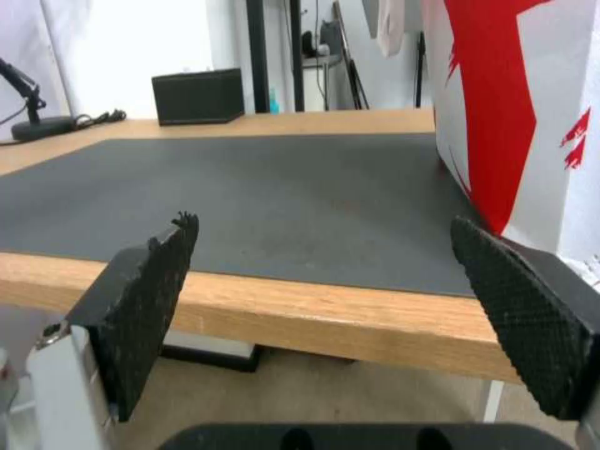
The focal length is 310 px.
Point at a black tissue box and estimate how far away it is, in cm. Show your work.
Position in the image: (203, 97)
Endpoints: (155, 102), (242, 94)
Apparent size = sqrt((242 - 155)^2 + (102 - 94)^2) = 87 px
True size ≈ 22.9 cm
Distance from the camera = focal length * true size / apparent size = 310 * 22.9 / 87 = 81.6 cm
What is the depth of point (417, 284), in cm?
24.2
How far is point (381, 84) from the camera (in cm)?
292.6
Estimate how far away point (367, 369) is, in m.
1.16
